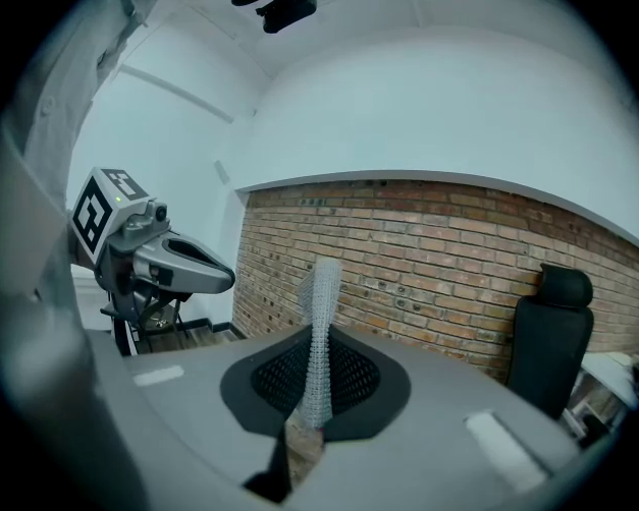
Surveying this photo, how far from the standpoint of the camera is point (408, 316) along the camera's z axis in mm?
640

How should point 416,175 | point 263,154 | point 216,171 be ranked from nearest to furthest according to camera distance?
point 416,175 < point 263,154 < point 216,171

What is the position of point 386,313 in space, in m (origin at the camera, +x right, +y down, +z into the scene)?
(0.328, 0.284, 0.694)

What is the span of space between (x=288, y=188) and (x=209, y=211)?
771 millimetres

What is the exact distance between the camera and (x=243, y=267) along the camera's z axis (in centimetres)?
135.8

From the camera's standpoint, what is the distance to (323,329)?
96 mm

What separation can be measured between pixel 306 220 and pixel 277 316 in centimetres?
72.4

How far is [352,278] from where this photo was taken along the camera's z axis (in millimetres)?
802

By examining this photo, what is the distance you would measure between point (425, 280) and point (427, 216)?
0.975 feet

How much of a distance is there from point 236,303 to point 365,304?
126.4 centimetres

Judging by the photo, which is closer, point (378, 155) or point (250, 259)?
point (378, 155)

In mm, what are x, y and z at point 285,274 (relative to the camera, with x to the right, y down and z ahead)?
(-235, 132, 1054)

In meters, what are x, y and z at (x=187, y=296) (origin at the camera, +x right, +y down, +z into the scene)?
(-0.181, 0.058, 0.169)

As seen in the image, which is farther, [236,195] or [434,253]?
[236,195]

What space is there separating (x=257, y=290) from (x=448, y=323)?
4.249 ft

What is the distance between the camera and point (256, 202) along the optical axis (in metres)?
1.306

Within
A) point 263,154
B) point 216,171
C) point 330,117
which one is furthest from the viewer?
point 216,171

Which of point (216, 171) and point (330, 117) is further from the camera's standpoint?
point (216, 171)

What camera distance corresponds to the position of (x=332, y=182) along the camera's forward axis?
0.889 meters

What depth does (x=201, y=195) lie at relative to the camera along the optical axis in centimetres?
110.5

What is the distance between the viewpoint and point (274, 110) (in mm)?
1069

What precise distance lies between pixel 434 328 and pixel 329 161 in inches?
38.35

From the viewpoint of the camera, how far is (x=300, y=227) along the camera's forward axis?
3.303 ft
